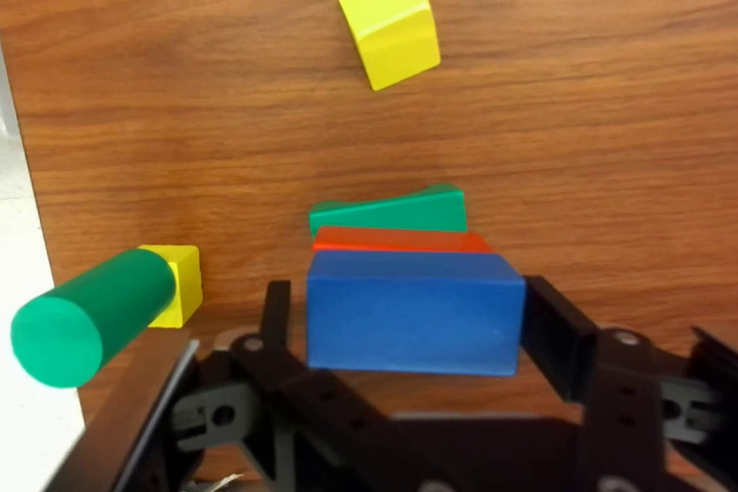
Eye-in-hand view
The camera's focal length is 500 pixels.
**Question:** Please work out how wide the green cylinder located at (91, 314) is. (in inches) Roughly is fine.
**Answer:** About 1in

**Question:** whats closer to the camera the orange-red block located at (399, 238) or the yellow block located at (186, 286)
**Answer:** The orange-red block

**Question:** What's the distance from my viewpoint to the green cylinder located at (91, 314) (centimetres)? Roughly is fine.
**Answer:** About 15cm

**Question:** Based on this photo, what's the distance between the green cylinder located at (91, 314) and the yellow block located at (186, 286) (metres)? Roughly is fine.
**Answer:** About 0.07m

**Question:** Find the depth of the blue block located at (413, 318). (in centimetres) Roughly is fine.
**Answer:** About 14cm

